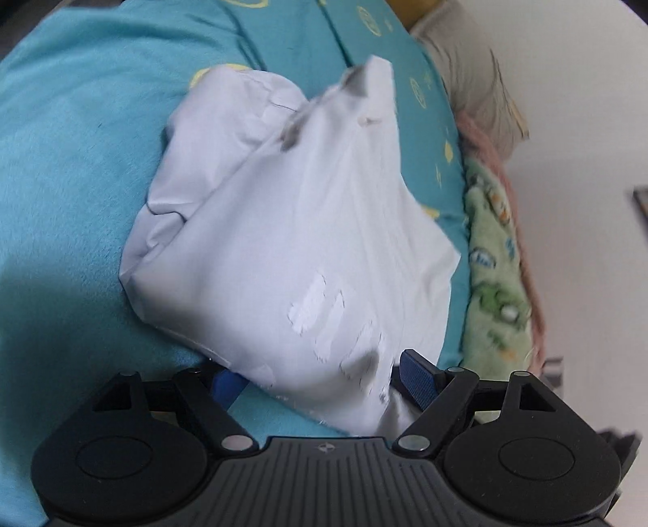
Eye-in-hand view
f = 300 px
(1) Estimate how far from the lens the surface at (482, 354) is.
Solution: Approx. 50.8 cm.
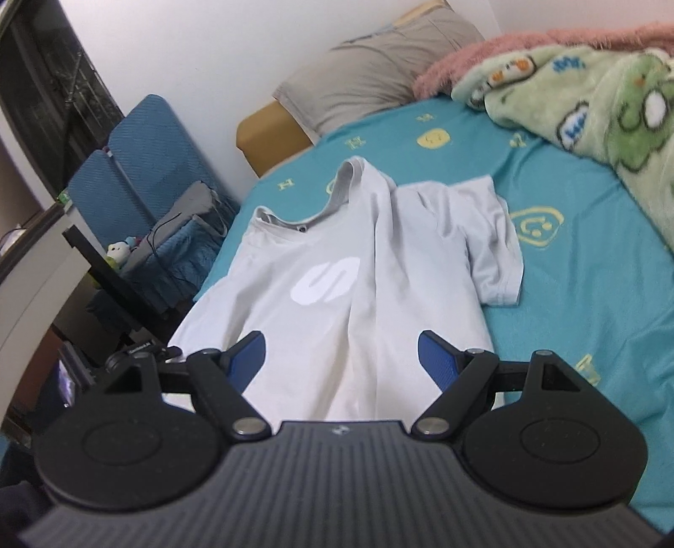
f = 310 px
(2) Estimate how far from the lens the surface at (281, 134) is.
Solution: Approx. 96.2 cm.
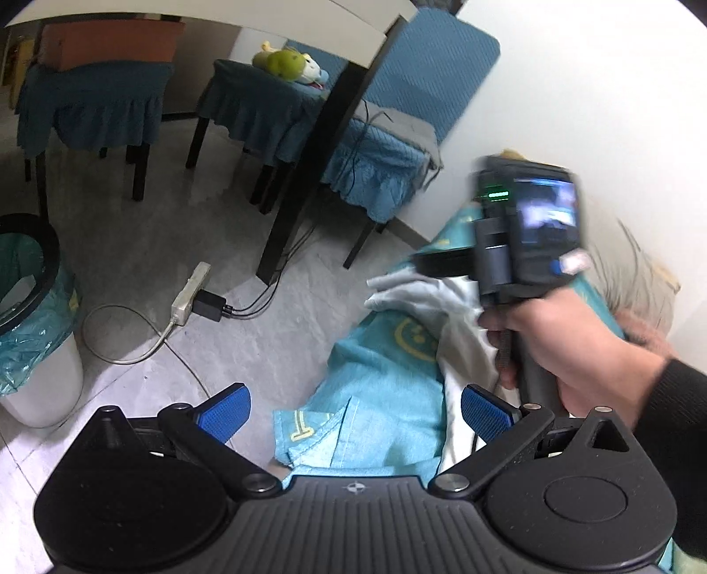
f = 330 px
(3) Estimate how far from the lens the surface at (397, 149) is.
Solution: Approx. 77.2 cm.
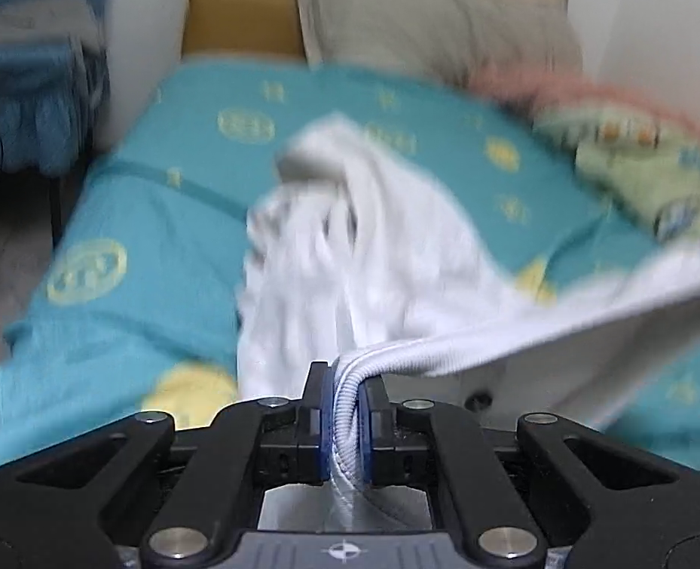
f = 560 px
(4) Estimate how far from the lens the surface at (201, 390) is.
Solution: Approx. 31.7 cm.
